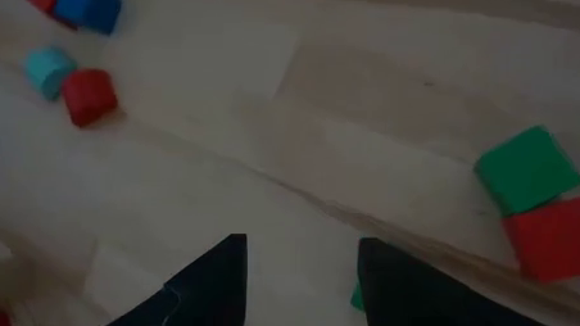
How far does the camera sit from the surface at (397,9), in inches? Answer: 9.8 inches.
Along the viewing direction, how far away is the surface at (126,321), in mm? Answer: 61 millimetres.
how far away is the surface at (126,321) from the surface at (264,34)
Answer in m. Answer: 0.239 metres.
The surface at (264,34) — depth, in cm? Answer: 27.5 centimetres.
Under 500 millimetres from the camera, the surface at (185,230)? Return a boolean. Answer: True
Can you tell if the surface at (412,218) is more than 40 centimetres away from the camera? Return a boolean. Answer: False
